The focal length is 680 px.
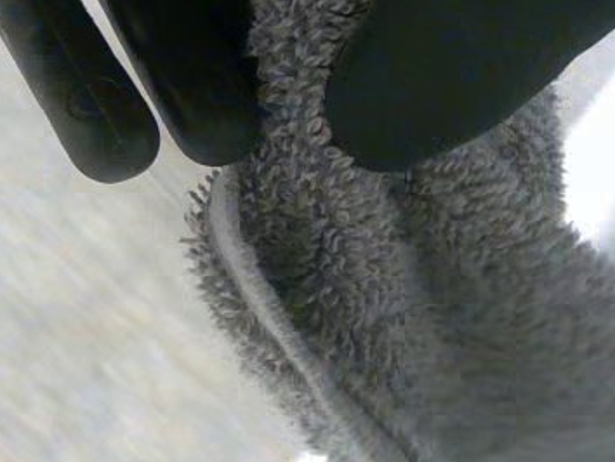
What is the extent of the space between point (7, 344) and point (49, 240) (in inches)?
3.79

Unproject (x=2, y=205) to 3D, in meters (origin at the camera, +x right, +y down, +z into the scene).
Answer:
(-0.272, -0.023, 0.603)

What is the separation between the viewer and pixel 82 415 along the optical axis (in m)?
0.616

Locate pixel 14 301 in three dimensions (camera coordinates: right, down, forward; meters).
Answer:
(-0.258, 0.061, 0.602)

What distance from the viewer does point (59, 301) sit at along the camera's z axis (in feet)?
2.017

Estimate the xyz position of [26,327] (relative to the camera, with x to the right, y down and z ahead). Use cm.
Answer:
(-24.8, 8.4, 60.5)

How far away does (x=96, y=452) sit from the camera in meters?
0.619

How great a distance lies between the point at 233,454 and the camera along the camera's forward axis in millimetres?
659

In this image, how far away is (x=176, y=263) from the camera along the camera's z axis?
65.1 centimetres

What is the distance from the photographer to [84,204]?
0.626 m

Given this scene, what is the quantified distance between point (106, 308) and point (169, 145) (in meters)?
0.164

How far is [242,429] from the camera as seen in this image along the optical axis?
26.09 inches

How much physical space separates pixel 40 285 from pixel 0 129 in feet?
0.479

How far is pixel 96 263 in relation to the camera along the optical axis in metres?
0.627

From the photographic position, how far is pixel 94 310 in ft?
2.047
